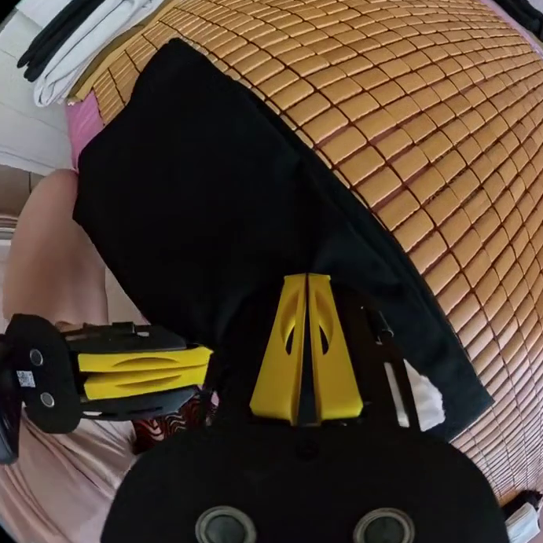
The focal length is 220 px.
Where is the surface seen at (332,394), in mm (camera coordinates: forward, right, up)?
(59, 17, -38)

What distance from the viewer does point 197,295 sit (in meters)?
0.191

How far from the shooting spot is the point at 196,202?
18.7 centimetres

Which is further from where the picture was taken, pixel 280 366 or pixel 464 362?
pixel 464 362

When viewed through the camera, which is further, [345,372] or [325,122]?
[325,122]

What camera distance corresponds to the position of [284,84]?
0.175 meters

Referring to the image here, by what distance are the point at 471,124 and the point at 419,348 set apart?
25.1cm

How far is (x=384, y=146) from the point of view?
162 millimetres

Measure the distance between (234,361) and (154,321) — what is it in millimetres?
168

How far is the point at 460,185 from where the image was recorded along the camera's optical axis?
151 millimetres

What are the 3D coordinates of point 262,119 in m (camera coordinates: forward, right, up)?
(0.172, -0.013, 0.134)

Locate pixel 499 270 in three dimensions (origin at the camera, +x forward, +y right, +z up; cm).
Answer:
(14.8, 23.2, 0.3)

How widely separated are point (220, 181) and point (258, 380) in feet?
0.542

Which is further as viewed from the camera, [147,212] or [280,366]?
[147,212]

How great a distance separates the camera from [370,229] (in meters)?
0.160

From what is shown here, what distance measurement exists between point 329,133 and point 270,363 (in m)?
0.189

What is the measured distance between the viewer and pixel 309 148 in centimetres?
16.6

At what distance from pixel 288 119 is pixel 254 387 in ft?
0.682

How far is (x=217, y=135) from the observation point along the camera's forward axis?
18.0cm

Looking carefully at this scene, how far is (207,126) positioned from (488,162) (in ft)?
0.960

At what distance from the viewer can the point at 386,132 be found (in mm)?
162
